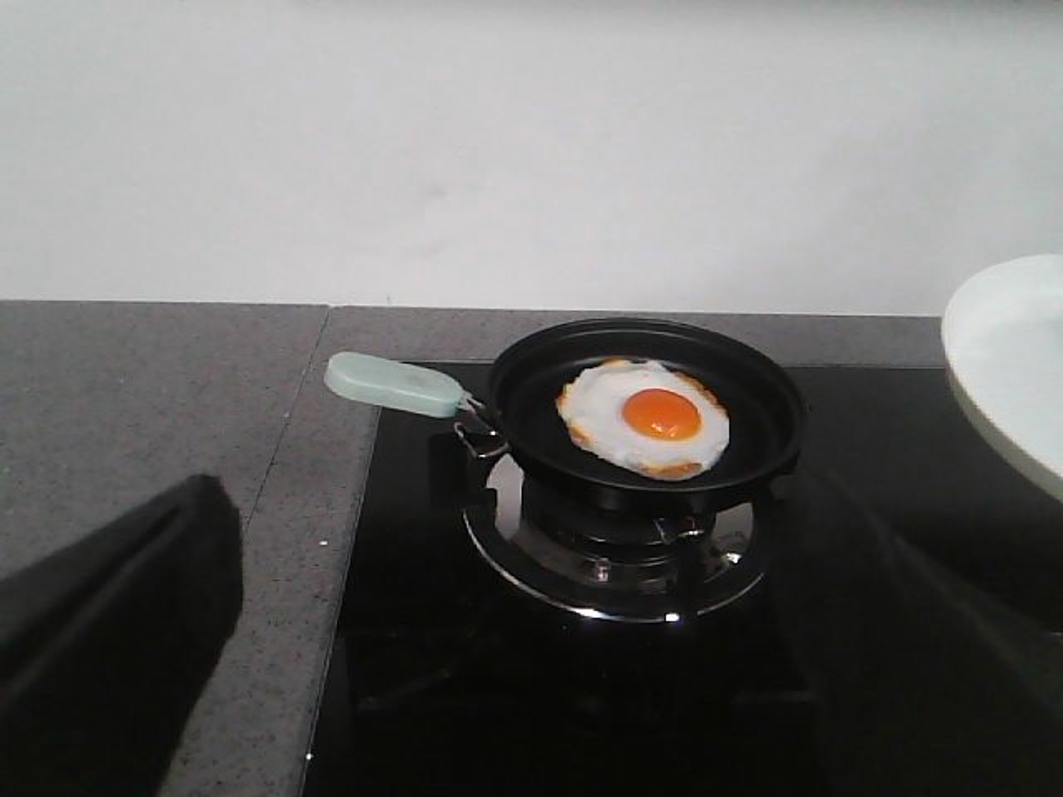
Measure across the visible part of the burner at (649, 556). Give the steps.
Physical span ≈ 15.7 cm
Edges: (465, 521), (760, 578)
Span in pixels = √((760 - 465)² + (578 - 521)²) = 300 px
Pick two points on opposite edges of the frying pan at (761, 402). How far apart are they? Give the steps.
Physical span ≈ 23.0 cm
Edges: (325, 378), (800, 435)
Span in pixels = √((800 - 325)² + (435 - 378)²) = 478 px
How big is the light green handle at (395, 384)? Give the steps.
Physical span ≈ 6.5 cm
Edges: (326, 370), (464, 399)
Span in pixels = √((464 - 326)² + (399 - 370)²) = 141 px
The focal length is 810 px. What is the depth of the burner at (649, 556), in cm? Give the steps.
Depth = focal length × physical span / span in pixels = 810 × 15.7 / 300 = 42.4 cm
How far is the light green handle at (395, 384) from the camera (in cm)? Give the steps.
Depth = focal length × physical span / span in pixels = 810 × 6.5 / 141 = 37.3 cm
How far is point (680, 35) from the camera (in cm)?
59.7
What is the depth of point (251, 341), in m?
0.636
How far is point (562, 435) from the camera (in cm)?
42.2
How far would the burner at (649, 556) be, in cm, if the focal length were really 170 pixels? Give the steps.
Depth = focal length × physical span / span in pixels = 170 × 15.7 / 300 = 8.9 cm
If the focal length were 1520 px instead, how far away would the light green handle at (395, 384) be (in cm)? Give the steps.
Depth = focal length × physical span / span in pixels = 1520 × 6.5 / 141 = 70.1 cm
